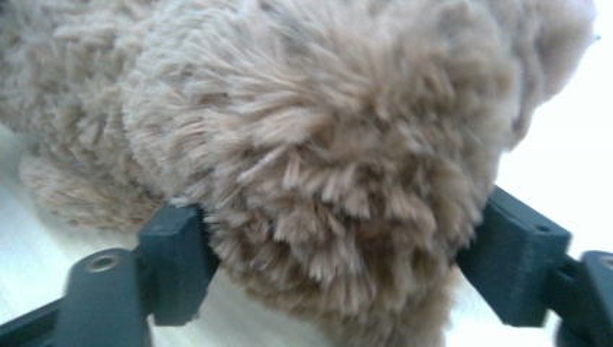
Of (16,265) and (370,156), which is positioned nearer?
(370,156)

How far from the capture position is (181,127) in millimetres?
73

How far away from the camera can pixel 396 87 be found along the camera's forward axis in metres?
0.062

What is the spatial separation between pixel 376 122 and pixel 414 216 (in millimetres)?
21

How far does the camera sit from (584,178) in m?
0.160

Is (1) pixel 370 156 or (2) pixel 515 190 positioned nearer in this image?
(1) pixel 370 156

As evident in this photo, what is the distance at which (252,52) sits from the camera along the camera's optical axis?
0.222ft

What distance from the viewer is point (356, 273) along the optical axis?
0.067 m

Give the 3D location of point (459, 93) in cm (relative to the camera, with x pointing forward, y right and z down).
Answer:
(6.2, 3.0, -1.6)

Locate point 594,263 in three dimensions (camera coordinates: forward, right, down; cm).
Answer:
(6.2, 5.7, 1.8)

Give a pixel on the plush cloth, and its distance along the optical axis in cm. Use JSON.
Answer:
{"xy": [326, 145], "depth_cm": 6.5}

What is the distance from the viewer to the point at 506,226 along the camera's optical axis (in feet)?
0.225

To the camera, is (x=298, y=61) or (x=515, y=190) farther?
(x=515, y=190)

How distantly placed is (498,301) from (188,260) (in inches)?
2.79

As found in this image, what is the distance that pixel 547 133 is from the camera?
18.4 centimetres

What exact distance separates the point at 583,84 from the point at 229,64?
0.255 metres

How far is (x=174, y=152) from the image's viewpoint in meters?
0.073

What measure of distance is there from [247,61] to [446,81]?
4.1cm
